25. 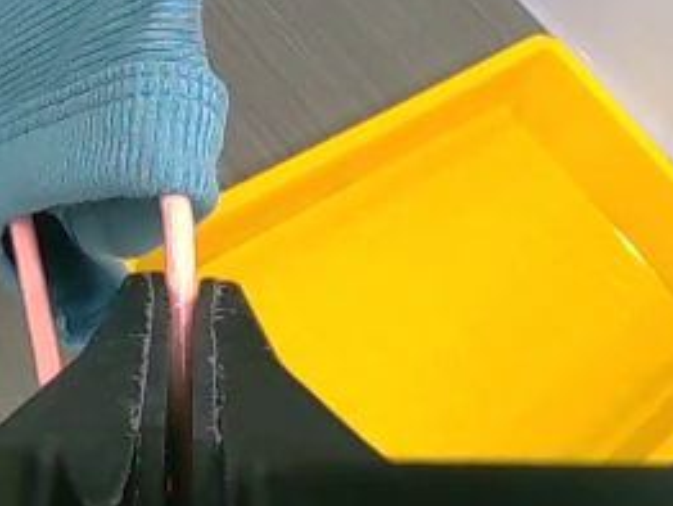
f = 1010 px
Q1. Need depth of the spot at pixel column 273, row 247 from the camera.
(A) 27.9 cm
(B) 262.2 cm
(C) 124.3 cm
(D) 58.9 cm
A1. (D) 58.9 cm

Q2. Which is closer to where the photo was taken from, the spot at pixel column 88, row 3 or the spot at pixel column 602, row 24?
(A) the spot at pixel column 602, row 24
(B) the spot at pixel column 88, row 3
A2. (B) the spot at pixel column 88, row 3

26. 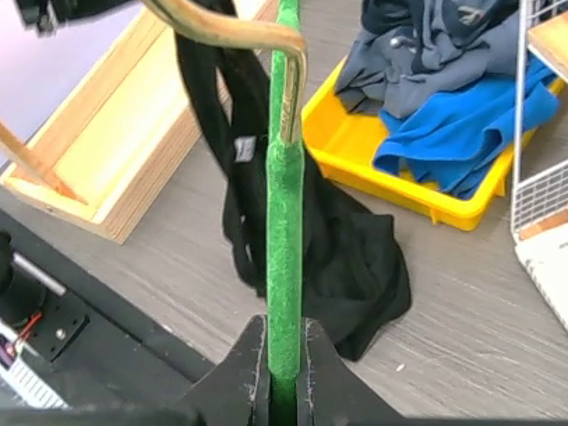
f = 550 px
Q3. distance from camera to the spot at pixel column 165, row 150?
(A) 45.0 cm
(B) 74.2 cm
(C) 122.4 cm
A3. (B) 74.2 cm

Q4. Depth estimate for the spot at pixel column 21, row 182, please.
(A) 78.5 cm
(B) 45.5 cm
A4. (A) 78.5 cm

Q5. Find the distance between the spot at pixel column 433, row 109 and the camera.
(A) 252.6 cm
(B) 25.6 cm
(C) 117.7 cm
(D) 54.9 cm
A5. (D) 54.9 cm

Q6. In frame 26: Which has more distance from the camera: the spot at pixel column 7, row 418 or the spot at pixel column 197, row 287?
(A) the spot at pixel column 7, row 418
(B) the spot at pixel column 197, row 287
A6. (B) the spot at pixel column 197, row 287

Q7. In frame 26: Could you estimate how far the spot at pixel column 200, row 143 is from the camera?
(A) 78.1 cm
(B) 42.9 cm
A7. (A) 78.1 cm

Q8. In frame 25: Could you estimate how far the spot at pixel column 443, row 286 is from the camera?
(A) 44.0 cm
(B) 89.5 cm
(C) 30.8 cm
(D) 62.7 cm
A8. (D) 62.7 cm

